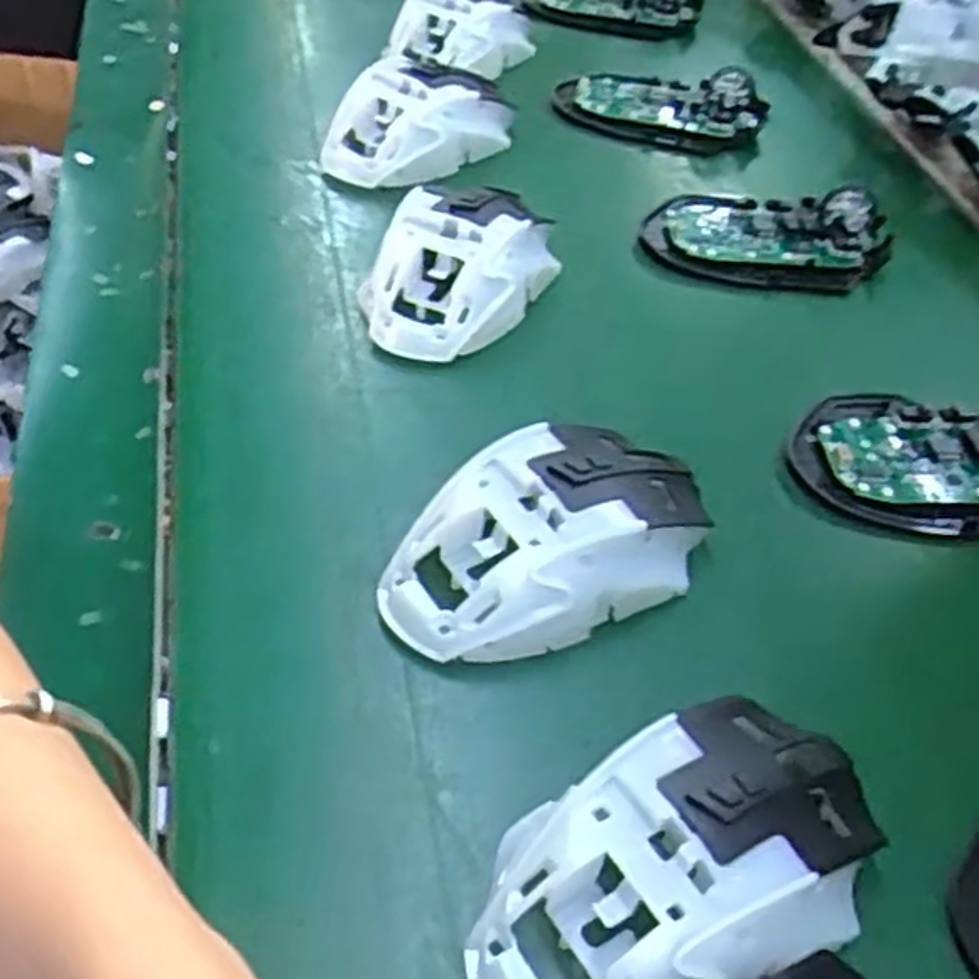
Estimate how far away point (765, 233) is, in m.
0.48
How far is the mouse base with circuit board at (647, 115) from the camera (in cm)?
58.2
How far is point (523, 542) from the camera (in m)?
0.32
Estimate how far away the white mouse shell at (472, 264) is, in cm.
45.1
